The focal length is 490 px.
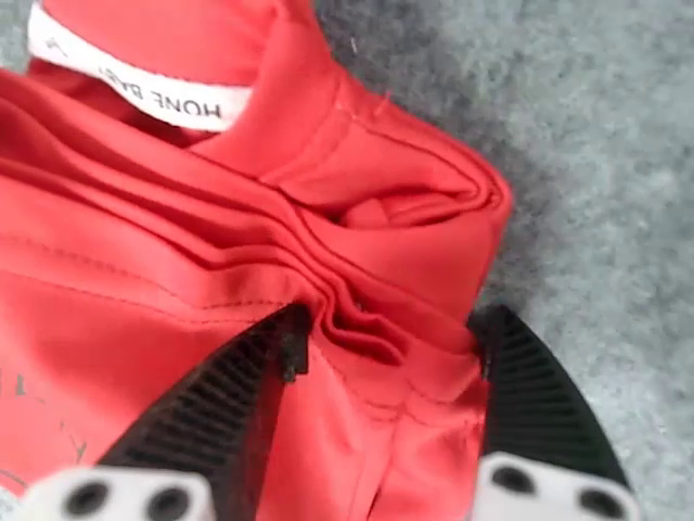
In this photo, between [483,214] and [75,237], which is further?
[75,237]

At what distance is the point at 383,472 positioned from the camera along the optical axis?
0.127 meters

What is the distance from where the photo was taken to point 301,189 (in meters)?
0.110

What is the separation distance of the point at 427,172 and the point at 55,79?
0.087 meters

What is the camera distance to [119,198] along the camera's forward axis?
0.395ft

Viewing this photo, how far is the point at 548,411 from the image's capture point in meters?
0.088

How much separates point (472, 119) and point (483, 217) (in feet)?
0.066

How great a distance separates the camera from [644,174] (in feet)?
0.317

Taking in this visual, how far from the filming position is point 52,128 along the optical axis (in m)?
0.117

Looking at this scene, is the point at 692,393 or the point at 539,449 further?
the point at 692,393

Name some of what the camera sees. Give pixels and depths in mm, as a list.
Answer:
- red shirt (196, 250): 121 mm
- white neck label (136, 76): 97 mm

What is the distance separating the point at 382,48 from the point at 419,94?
0.012m

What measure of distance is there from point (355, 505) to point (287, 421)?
3.0 centimetres

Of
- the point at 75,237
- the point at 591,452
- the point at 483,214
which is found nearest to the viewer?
the point at 591,452

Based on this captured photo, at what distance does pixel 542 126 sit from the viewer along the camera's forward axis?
98mm

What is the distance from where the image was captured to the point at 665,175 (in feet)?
0.314

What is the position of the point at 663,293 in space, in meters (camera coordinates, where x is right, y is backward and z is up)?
(0.068, -0.104, -0.008)

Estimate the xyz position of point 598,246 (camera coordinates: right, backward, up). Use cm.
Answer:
(5.5, -10.5, 0.2)
